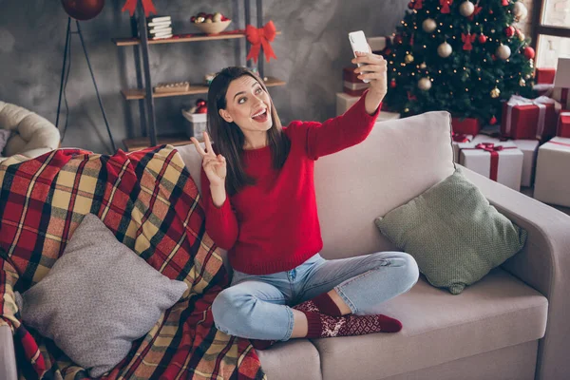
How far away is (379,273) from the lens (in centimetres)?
177

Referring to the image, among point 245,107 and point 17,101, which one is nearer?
point 245,107

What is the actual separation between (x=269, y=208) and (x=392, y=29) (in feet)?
10.9

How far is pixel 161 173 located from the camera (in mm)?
1910

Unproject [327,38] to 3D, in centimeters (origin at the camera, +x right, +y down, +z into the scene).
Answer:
(33, -118, 464)

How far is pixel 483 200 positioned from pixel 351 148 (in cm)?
48

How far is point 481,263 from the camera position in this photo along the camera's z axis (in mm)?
1928

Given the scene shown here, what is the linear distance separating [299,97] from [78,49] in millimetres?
1683

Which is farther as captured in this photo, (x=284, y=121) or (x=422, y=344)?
(x=284, y=121)

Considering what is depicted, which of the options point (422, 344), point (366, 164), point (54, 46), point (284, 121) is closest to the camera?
point (422, 344)

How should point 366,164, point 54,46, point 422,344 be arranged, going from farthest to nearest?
point 54,46
point 366,164
point 422,344

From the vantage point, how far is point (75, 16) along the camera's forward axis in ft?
11.7

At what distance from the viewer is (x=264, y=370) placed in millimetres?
1596

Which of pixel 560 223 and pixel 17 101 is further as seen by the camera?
pixel 17 101

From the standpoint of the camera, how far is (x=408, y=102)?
3.87m

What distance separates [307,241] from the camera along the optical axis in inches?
74.5

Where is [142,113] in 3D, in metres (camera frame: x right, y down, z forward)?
(-1.02, -0.55, 4.32)

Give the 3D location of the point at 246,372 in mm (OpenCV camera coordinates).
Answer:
(-101, 482, 1576)

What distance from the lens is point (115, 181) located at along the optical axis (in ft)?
6.18

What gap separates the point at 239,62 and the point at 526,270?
3.03 meters

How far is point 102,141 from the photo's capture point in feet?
14.1

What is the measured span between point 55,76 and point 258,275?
285 centimetres

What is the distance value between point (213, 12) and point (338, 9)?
3.26 feet
